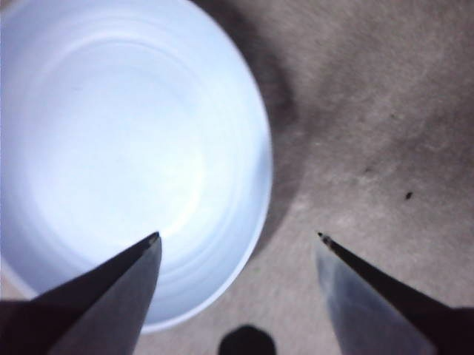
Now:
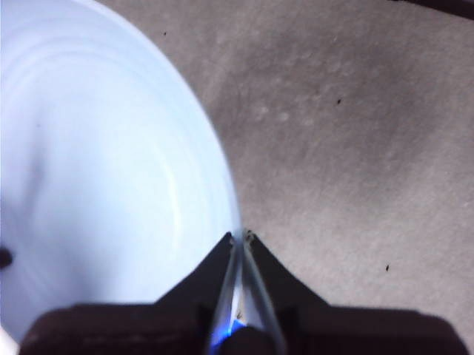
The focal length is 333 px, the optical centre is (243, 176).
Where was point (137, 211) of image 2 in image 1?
out of view
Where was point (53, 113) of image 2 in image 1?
out of view
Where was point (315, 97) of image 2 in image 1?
[364, 180]
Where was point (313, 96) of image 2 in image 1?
[362, 177]
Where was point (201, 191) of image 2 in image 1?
out of view
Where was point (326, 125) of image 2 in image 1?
[379, 233]
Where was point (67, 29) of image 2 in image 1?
out of view
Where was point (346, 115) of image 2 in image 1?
[420, 224]
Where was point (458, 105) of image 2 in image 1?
out of view
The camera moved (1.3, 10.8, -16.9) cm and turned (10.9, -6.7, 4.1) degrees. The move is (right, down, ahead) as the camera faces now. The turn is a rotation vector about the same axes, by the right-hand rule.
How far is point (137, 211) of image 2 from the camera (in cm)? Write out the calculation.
Same point in image 1: out of view, so can't triangulate
Depth by eye ≈ 19.5 cm
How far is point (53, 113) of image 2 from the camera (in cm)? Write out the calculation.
Same point in image 1: out of view, so can't triangulate
Depth by eye ≈ 19.8 cm
